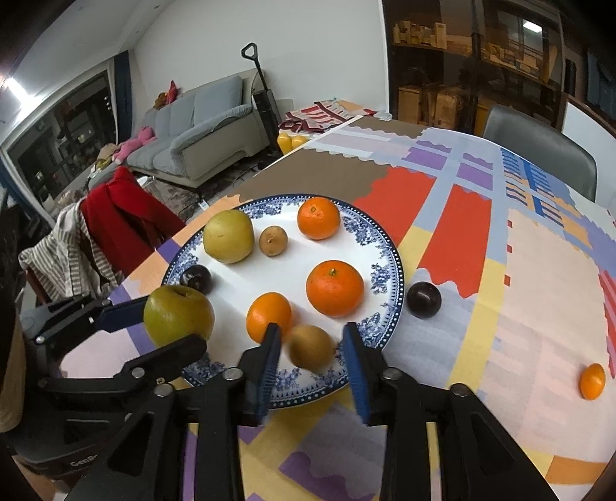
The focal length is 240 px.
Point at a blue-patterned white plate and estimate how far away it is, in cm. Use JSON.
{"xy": [360, 242], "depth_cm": 21.0}
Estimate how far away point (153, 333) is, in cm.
12.0
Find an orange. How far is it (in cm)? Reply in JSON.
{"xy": [334, 286], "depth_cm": 15.5}
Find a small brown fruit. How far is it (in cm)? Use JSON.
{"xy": [272, 241], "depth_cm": 20.6}
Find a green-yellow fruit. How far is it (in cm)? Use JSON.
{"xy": [176, 312], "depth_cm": 12.1}
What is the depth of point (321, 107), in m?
1.25
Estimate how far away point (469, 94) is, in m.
0.71
